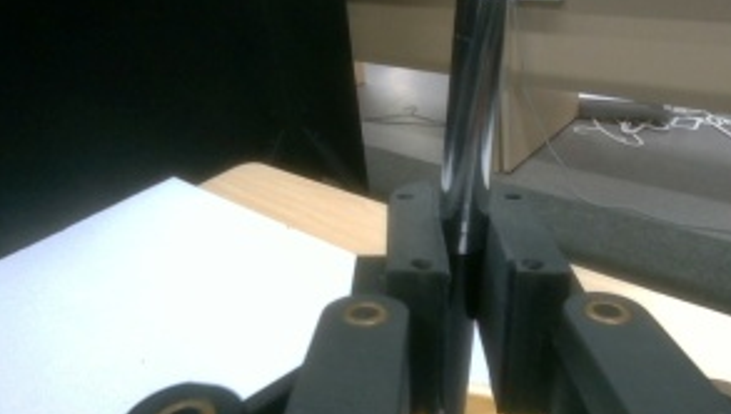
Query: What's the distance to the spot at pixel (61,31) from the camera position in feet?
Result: 3.1
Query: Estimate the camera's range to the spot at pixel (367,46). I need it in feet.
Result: 6.2
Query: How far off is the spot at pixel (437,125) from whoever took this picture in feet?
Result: 7.3
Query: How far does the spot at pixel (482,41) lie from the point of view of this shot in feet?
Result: 0.3
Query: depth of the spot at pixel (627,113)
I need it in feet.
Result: 6.6
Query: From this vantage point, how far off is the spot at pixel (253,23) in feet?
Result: 4.2
